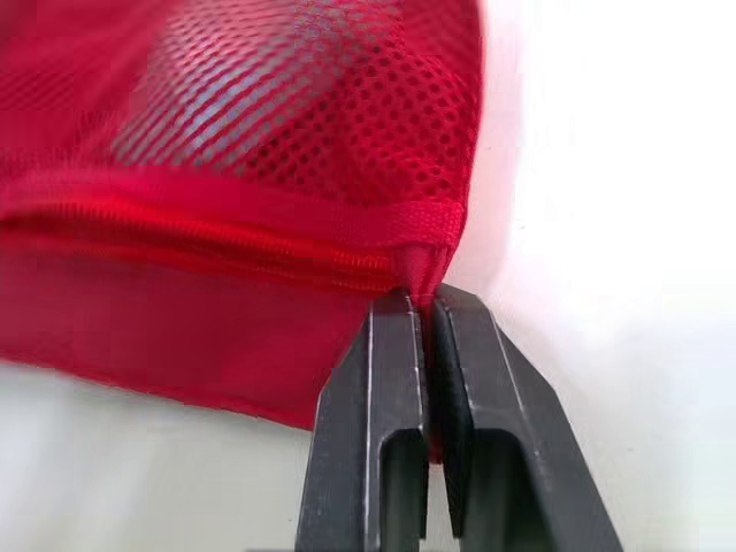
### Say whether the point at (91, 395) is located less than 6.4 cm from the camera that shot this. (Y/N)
N.

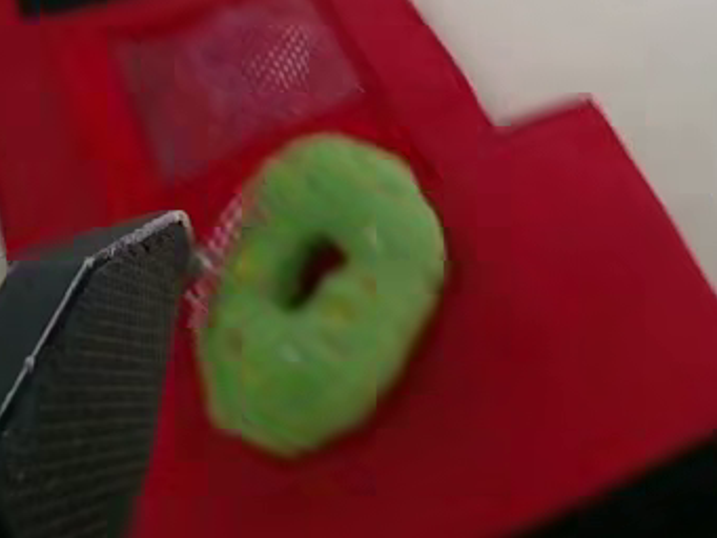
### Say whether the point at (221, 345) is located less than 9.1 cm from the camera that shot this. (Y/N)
N.

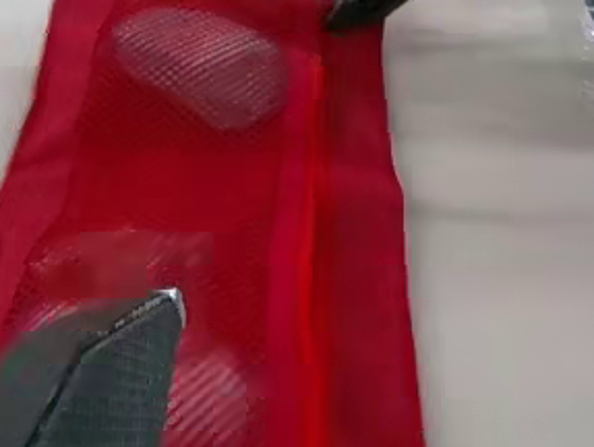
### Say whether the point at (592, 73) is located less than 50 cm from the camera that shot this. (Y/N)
Y.

